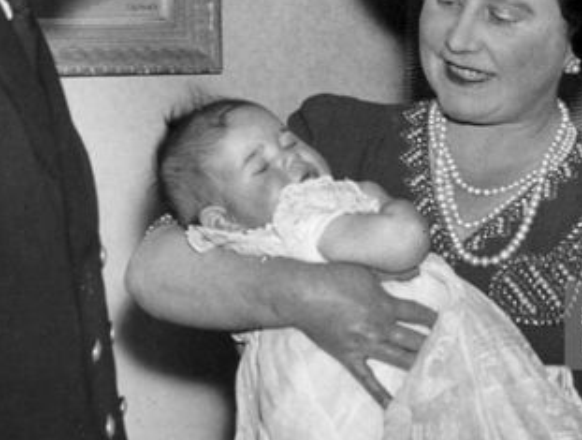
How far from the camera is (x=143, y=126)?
250cm

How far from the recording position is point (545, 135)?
1.68 m

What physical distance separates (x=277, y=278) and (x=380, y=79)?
116 cm

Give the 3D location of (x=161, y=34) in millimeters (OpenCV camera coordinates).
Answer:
(-212, -305, 2481)

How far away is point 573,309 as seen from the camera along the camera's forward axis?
1.62 meters

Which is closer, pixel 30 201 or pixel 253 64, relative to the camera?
pixel 30 201

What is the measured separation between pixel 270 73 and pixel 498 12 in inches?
39.4

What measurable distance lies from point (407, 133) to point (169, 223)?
0.96 ft

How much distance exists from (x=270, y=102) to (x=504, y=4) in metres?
1.01

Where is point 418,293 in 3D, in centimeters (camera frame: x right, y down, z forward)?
(13, 7, 154)

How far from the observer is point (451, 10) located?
162 cm

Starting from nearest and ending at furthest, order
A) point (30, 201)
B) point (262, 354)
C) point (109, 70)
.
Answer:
point (30, 201) < point (262, 354) < point (109, 70)

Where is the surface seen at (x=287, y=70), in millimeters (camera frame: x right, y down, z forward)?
(-6, -256, 2567)

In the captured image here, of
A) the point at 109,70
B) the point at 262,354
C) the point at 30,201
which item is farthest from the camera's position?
the point at 109,70

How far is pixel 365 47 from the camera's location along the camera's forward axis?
2599 millimetres

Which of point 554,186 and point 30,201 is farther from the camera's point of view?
point 554,186

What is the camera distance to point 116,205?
8.23ft

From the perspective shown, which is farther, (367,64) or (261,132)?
(367,64)

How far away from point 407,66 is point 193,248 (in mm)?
1059

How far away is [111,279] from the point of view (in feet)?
8.31

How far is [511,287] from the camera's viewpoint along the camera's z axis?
5.32 feet

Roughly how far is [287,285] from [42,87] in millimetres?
317

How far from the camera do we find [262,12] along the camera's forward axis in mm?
2548
